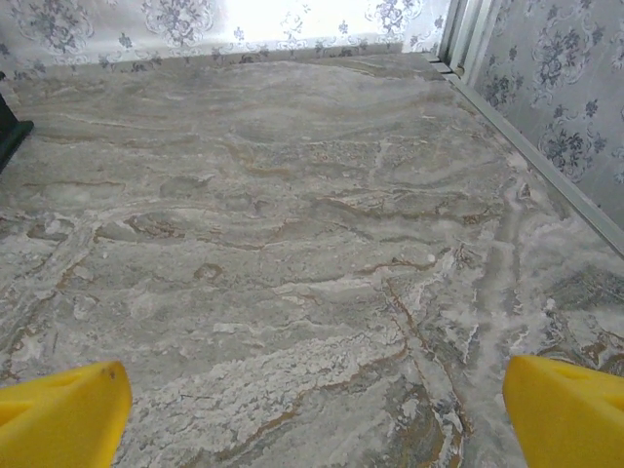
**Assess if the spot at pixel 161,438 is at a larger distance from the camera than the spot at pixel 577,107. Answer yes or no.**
no

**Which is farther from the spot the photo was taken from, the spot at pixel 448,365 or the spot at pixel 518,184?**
the spot at pixel 518,184

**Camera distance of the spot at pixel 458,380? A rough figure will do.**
17 cm

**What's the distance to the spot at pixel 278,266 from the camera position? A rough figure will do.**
21 cm

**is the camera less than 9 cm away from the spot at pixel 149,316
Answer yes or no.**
no

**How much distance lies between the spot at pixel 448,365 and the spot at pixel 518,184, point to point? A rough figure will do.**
15 cm

